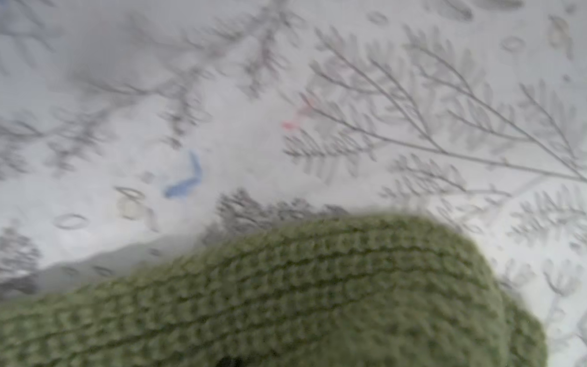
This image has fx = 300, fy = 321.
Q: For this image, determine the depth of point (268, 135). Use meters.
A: 0.091 metres.
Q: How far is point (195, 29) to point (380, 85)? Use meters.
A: 0.057 metres.
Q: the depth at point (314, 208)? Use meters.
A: 0.095 metres.
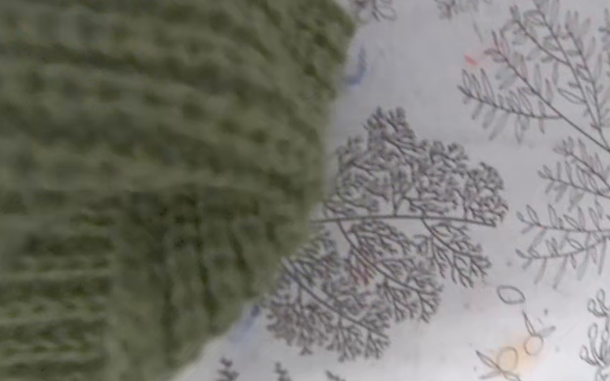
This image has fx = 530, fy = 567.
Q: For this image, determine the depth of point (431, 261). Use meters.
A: 0.140 metres.
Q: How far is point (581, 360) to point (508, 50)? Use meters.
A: 0.091 metres.
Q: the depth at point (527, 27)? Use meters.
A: 0.134 metres.
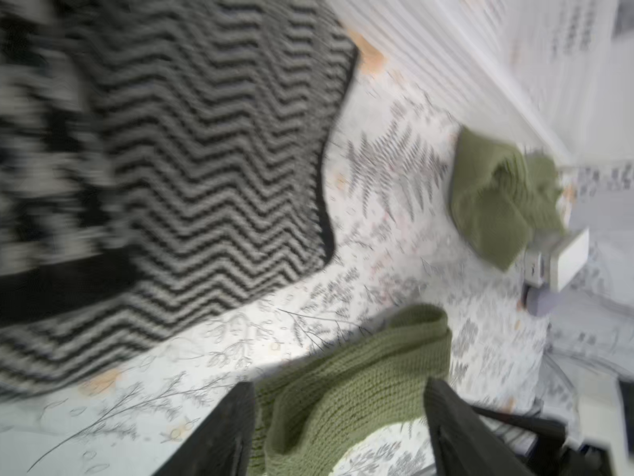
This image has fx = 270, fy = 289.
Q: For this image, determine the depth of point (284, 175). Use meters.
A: 0.179 metres.
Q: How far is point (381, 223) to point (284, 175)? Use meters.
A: 0.143 metres.
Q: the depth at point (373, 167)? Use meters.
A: 0.269 metres.
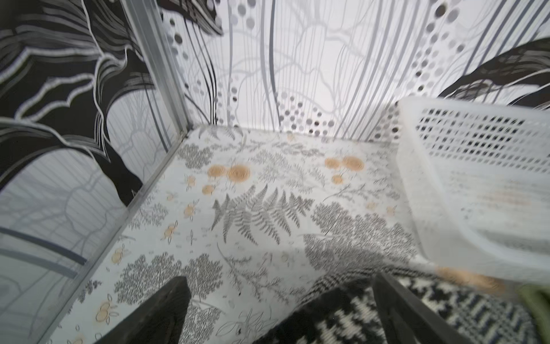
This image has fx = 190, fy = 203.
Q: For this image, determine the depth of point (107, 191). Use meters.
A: 0.314 metres.
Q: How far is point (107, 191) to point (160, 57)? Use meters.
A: 0.247 metres.
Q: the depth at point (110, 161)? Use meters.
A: 0.315 metres.
